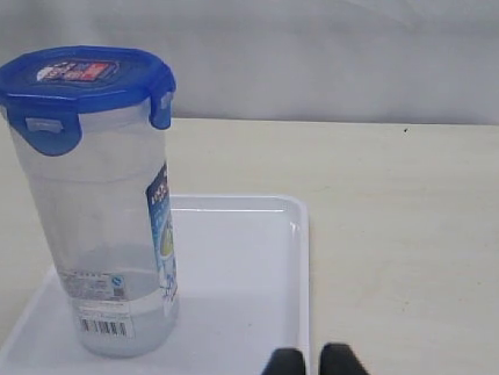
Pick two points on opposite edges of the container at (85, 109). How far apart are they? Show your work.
Actual size ≈ 18.6 cm
Opposite edges: (65, 48), (171, 328)
Apparent size = √((171 - 65)² + (328 - 48)²) = 299 px
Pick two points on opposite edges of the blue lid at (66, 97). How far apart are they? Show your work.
Actual size ≈ 7.9 cm
Opposite edges: (6, 113), (170, 72)
Apparent size = √((170 - 6)² + (113 - 72)²) = 169 px
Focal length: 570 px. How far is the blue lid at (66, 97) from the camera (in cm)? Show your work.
Distance = focal length × actual size / apparent size = 570 × 7.9 / 169 = 26.6 cm
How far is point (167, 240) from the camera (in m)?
0.353
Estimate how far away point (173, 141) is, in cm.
66.8
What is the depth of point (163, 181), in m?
0.323
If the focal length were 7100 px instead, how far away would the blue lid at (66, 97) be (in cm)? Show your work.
Distance = focal length × actual size / apparent size = 7100 × 7.9 / 169 = 331.9 cm
